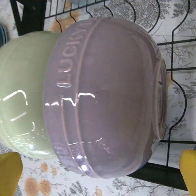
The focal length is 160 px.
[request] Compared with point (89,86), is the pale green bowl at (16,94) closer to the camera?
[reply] no
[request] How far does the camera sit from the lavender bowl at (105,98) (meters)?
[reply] ~0.097 meters
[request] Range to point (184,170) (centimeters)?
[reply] ~9.1 centimeters
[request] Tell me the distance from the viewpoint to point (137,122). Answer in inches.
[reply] ~4.1 inches
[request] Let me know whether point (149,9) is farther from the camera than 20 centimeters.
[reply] yes
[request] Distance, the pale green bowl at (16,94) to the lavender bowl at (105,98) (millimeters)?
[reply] ~81 millimeters
